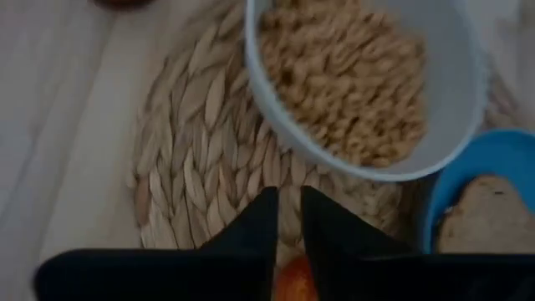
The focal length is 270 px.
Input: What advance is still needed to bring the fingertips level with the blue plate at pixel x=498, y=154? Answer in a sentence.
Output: I'd say 12.0 cm.
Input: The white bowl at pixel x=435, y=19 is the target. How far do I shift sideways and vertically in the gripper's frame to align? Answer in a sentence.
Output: You'd move 9.4 cm right and 7.7 cm up.
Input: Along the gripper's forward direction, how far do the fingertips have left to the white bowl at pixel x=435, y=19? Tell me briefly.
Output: Close to 9.1 cm.
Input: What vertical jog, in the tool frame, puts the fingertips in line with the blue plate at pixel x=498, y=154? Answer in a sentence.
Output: Move the gripper 2.4 cm down.
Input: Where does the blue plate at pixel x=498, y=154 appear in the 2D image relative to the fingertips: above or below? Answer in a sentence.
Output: In the 2D image, the blue plate at pixel x=498, y=154 is above the fingertips.
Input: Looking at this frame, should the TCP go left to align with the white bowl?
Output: no
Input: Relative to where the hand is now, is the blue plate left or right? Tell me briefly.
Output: Should be right.
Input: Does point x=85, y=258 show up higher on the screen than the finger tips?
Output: No.
